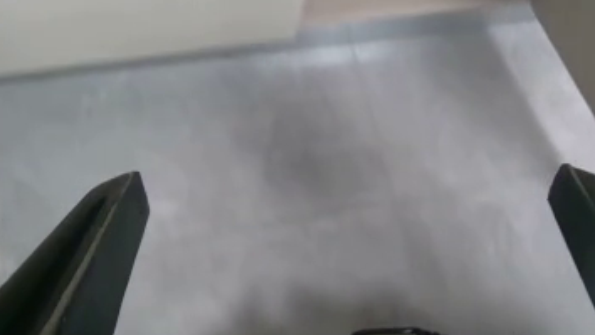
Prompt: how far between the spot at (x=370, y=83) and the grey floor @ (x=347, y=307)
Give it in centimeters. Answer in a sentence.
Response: The spot at (x=370, y=83) and the grey floor @ (x=347, y=307) sit about 35.2 cm from each other.

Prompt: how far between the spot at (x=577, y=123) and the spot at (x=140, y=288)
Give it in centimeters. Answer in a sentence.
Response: The spot at (x=577, y=123) and the spot at (x=140, y=288) sit about 74.3 cm from each other.

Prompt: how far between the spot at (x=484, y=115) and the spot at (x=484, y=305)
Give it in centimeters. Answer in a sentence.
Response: The spot at (x=484, y=115) and the spot at (x=484, y=305) sit about 30.6 cm from each other.

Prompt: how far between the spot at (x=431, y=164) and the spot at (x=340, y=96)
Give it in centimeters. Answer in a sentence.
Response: The spot at (x=431, y=164) and the spot at (x=340, y=96) sit about 17.6 cm from each other.

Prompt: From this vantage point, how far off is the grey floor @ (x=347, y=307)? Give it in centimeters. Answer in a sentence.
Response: Looking through the camera, the grey floor @ (x=347, y=307) is about 76.4 cm away.

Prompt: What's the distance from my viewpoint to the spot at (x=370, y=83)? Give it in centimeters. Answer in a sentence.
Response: The distance from the camera to the spot at (x=370, y=83) is 88.0 cm.

